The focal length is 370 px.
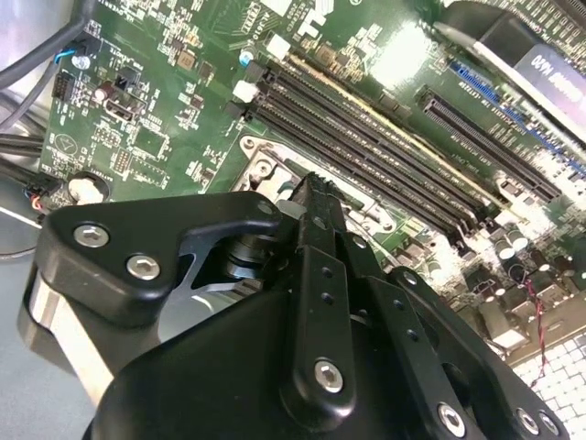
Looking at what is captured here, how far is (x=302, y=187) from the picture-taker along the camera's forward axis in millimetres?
157

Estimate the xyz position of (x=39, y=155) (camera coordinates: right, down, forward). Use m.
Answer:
(-0.151, -0.038, 0.216)

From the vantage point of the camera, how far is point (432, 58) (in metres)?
0.160

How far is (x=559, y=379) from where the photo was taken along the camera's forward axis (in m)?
0.203

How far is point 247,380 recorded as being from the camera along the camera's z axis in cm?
6.3

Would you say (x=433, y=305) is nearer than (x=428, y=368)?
No

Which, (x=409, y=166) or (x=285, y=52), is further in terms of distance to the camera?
(x=409, y=166)

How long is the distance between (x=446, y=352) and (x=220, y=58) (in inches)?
5.88

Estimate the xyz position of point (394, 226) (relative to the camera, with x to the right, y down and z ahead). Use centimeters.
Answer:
(6.0, 0.5, 21.4)

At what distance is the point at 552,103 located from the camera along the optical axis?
10.0 centimetres

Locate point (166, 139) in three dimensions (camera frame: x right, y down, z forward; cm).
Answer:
(-6.7, -4.2, 19.3)

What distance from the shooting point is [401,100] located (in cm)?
17.1

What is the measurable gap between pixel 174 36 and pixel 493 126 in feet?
0.513

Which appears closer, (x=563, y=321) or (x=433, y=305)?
(x=433, y=305)

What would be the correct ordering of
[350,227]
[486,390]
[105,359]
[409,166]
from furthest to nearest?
[350,227] → [409,166] → [486,390] → [105,359]

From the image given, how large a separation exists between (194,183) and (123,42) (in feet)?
0.254

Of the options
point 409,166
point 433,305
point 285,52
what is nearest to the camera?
point 433,305

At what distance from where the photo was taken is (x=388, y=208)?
20.8 cm

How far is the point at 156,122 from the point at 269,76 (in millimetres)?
69

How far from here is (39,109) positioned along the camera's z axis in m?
0.202

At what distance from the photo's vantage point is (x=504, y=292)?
0.782 feet

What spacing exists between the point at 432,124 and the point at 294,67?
7.2 centimetres

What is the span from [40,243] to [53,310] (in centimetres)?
1.4
